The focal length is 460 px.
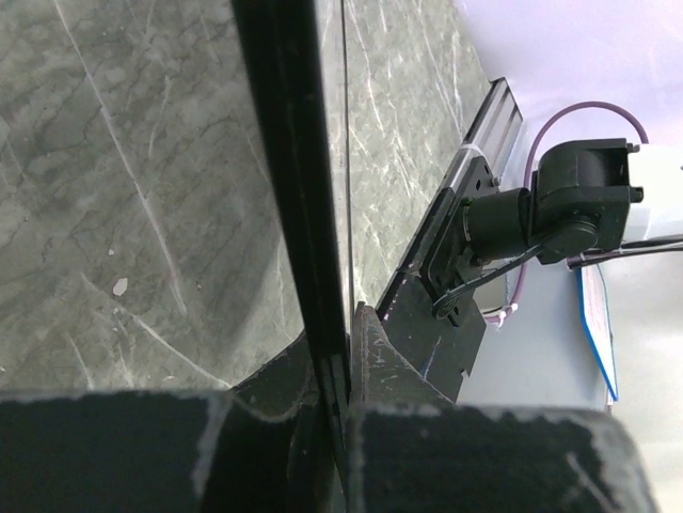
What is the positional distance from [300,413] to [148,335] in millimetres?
167

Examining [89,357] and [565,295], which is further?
[565,295]

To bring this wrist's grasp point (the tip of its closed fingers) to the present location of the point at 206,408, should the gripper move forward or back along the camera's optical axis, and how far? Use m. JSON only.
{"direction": "back", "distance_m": 0.115}

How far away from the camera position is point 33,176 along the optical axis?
7.40 inches

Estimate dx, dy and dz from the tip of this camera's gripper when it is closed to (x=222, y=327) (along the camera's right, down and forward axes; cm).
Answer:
(-6.4, 1.8, 9.0)

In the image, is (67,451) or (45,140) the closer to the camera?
(67,451)

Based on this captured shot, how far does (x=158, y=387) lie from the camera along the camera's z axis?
210mm

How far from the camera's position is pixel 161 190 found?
227 millimetres

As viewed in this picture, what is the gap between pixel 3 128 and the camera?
18.3cm

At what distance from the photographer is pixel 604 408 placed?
0.745m

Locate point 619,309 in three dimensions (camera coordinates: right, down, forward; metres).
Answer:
(0.619, 0.117, 0.982)

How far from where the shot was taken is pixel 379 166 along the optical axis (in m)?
0.366

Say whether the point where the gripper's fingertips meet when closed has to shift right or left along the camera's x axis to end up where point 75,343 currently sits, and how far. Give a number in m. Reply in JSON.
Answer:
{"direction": "left", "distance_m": 0.109}

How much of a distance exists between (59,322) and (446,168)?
0.361 m

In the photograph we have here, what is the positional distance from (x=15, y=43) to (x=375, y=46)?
271 millimetres

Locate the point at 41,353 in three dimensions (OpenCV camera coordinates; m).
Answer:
(-0.113, 0.037, 0.180)

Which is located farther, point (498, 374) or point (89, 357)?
point (498, 374)

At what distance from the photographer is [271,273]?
10.56 inches

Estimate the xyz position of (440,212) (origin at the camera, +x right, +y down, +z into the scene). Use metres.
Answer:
(0.091, -0.040, 0.416)

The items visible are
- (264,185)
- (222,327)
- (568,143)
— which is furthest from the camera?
(568,143)

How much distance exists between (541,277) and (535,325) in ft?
0.263

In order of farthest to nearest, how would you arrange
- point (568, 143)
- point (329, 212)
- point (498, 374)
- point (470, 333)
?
point (498, 374), point (470, 333), point (568, 143), point (329, 212)

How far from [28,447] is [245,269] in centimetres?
22.5

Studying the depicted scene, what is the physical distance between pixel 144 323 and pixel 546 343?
20.71 inches

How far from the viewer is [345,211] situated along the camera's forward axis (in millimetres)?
326

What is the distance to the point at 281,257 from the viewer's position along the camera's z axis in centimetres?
27.5

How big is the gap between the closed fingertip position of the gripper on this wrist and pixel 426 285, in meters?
0.240
